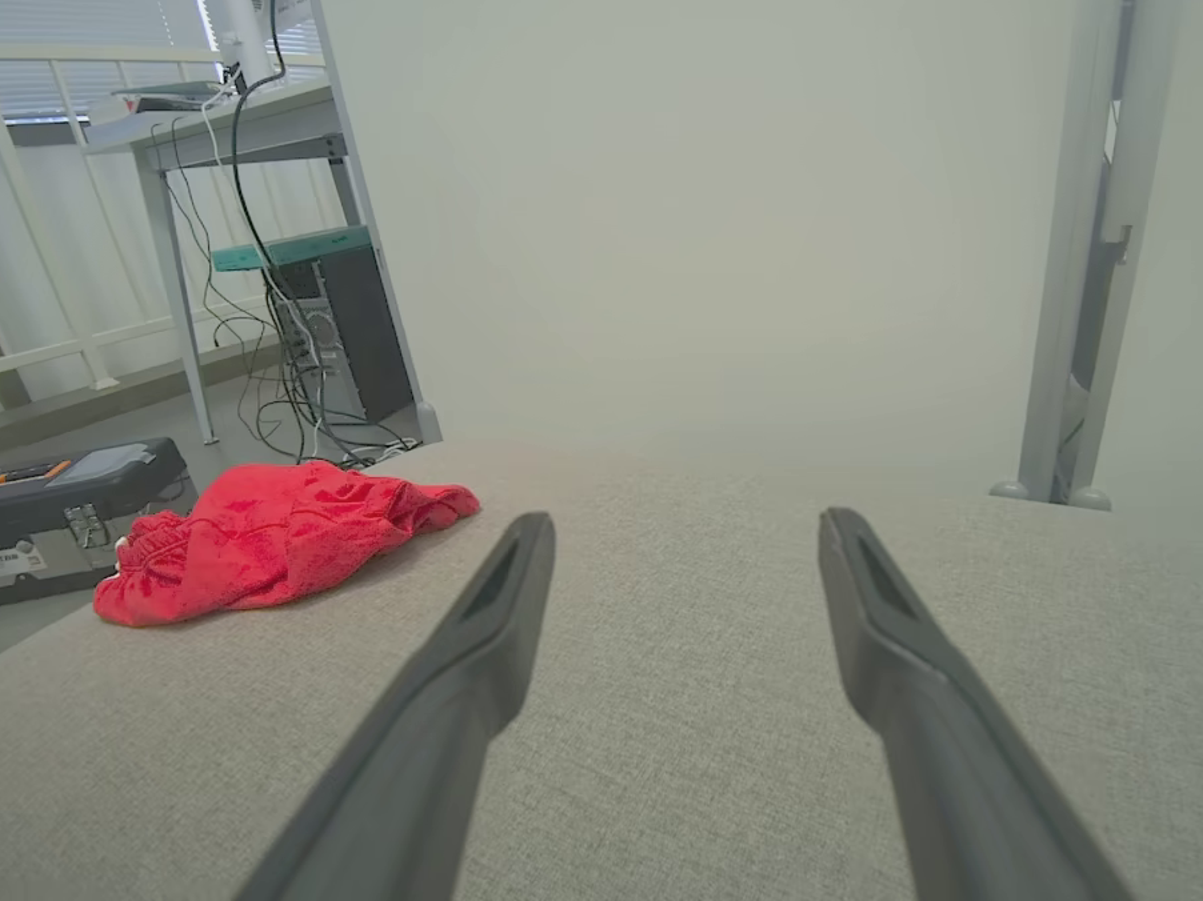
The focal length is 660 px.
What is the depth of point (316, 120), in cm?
107.6
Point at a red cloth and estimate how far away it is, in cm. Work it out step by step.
Pixel: (284, 529)
Edge pixels: (119, 558), (474, 498)
Apparent span = √((474 − 119)² + (558 − 498)²) = 360 px
Physical span ≈ 21.9 cm
Distance = focal length × physical span / apparent span = 660 × 21.9 / 360 = 40.1 cm
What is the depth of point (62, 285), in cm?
205.4
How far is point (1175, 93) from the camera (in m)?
0.507
